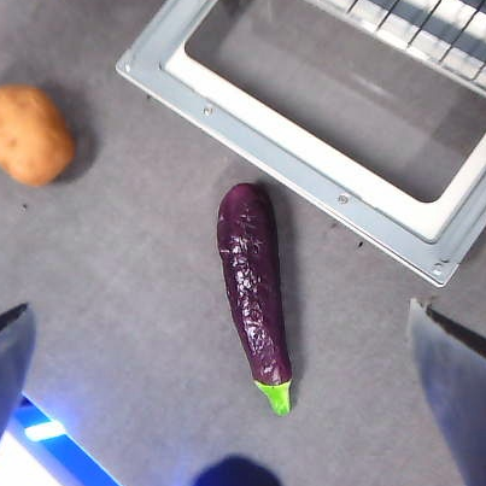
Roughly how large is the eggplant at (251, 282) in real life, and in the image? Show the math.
Physical size ≈ 15.5 cm
Endpoints: (241, 183), (263, 392)
Size in pixels = √((263 - 241)² + (392 - 183)²) = 210 px
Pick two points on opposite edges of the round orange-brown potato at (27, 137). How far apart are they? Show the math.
Physical size ≈ 8.7 cm
Endpoints: (1, 86), (49, 181)
Size in pixels = √((49 - 1)² + (181 - 86)²) = 106 px
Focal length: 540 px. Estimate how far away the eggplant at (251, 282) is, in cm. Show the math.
Distance = focal length × physical size / size in pixels = 540 × 15.5 / 210 = 39.9 cm
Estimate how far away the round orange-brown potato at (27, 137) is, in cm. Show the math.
Distance = focal length × physical size / size in pixels = 540 × 8.7 / 106 = 44.3 cm
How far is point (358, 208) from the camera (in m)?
0.381
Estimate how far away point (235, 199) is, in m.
0.414
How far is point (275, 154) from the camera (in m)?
0.398
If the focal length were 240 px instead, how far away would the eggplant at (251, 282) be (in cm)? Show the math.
Distance = focal length × physical size / size in pixels = 240 × 15.5 / 210 = 17.7 cm
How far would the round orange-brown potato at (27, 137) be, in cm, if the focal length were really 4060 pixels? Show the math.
Distance = focal length × physical size / size in pixels = 4060 × 8.7 / 106 = 333.2 cm
